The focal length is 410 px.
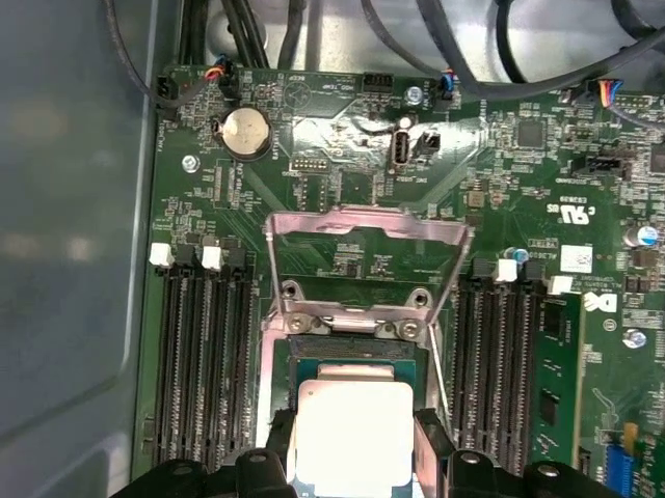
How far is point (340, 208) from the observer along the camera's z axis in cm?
17.2

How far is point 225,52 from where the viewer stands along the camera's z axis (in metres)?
0.195

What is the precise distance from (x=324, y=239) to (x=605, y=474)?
6.14 inches

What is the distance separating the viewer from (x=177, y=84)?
0.586 ft

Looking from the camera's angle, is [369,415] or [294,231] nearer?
[369,415]

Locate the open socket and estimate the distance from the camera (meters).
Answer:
[342,352], 0.160 meters

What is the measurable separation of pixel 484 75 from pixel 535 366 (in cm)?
13.3

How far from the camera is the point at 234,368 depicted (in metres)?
0.174

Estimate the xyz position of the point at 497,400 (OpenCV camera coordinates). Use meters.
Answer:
(0.070, 0.062, 0.172)

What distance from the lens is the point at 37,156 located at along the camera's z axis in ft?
0.372

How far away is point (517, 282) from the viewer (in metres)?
0.166

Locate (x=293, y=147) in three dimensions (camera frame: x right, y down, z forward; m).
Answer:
(-0.016, -0.046, 0.178)

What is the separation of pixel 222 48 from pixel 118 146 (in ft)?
0.251

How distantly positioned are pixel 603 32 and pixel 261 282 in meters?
0.197

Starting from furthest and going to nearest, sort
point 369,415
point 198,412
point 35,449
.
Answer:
point 198,412
point 369,415
point 35,449

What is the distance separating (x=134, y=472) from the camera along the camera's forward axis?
17.4 cm

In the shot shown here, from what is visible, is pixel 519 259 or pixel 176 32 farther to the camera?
pixel 176 32

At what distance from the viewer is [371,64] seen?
0.192 m
